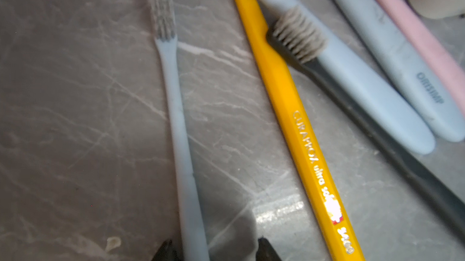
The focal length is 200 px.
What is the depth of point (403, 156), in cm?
9.6
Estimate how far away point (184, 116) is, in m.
0.093
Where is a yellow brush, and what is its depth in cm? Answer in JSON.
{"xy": [322, 194], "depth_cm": 9.3}
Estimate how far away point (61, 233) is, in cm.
9.3
